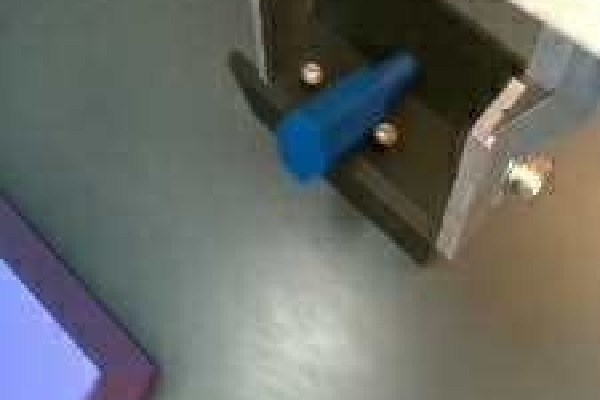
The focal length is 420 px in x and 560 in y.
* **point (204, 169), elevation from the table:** 0 mm
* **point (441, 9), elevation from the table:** 37 mm
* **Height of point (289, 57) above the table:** 81 mm
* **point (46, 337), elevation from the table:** 54 mm
